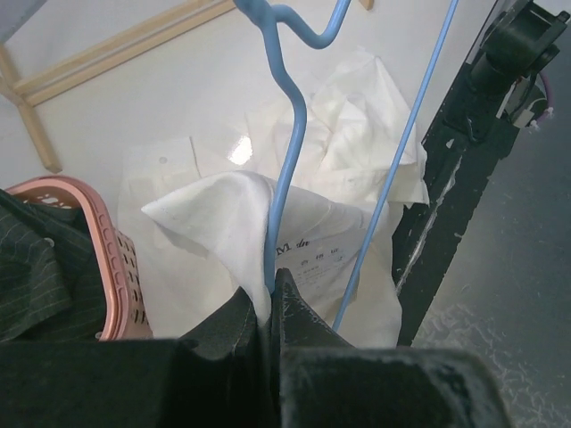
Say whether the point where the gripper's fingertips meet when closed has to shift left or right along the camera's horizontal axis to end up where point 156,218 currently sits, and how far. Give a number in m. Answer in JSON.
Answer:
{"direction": "left", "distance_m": 0.035}

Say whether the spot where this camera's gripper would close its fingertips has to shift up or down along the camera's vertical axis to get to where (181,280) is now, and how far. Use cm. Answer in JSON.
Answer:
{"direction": "down", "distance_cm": 6.3}

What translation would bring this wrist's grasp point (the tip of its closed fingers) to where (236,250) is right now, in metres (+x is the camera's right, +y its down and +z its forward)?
(-0.009, -0.014, -0.038)

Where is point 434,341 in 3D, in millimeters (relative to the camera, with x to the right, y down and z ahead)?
(191, 164, 454)

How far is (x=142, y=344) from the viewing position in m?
0.033

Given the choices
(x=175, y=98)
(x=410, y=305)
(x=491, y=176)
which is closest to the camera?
(x=410, y=305)

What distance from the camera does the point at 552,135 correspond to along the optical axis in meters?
0.538

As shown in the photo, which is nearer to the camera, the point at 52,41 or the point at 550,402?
the point at 550,402

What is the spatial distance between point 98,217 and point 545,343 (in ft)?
1.835

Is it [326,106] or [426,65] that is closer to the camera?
[326,106]

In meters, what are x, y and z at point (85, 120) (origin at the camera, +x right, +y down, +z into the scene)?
(-0.330, -0.155, 0.553)

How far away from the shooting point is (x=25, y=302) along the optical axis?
0.298 m

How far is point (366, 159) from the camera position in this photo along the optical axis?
18.36 inches

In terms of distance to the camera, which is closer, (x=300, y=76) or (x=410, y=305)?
(x=410, y=305)

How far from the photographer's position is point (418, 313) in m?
0.464

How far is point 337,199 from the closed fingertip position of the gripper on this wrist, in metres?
0.262

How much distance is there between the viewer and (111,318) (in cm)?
29.8

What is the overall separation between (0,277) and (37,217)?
0.200 feet

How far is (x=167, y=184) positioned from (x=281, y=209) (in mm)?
455

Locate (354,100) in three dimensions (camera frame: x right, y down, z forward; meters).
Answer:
(0.094, -0.170, 0.505)

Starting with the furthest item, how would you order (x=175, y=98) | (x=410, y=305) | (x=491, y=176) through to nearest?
1. (x=175, y=98)
2. (x=491, y=176)
3. (x=410, y=305)

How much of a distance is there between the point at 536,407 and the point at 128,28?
2.773 feet

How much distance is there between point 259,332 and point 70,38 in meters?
0.723

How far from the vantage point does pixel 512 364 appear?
17.54 inches

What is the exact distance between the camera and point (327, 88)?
0.541m

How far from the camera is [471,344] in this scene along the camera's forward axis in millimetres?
452
